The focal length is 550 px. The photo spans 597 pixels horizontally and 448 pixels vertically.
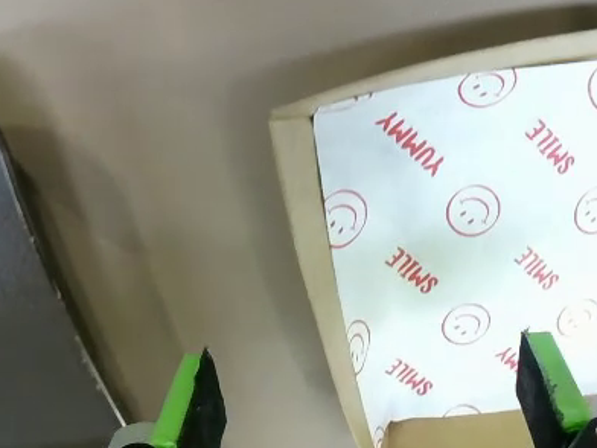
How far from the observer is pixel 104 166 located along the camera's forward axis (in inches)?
6.63

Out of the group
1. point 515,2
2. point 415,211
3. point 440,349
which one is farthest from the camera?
point 440,349

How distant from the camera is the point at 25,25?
15.1 centimetres

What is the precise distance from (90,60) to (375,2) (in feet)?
0.285

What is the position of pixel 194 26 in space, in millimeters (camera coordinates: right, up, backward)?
(-31, 56, -151)

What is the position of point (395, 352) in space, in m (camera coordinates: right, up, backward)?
(0.034, -0.046, -0.192)

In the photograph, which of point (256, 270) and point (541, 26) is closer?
point (541, 26)

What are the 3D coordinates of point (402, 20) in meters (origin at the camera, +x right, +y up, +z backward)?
(0.029, 0.058, -0.148)

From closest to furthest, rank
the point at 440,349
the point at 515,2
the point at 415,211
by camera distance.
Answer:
the point at 515,2 → the point at 415,211 → the point at 440,349

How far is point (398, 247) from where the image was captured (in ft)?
0.572

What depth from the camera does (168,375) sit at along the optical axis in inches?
7.89

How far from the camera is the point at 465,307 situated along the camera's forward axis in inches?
7.21

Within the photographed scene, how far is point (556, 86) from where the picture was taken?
14.8 cm

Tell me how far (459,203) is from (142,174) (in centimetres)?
10.0

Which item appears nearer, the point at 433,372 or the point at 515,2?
the point at 515,2

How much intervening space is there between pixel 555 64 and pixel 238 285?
12.3 centimetres

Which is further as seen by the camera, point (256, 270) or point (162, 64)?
point (256, 270)

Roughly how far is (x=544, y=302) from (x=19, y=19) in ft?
0.659

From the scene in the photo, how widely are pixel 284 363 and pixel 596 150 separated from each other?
0.130 meters

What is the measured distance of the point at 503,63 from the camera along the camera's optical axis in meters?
0.139

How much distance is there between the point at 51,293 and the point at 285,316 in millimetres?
83

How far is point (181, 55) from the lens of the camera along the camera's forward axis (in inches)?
6.07

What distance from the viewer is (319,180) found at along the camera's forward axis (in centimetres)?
16.1
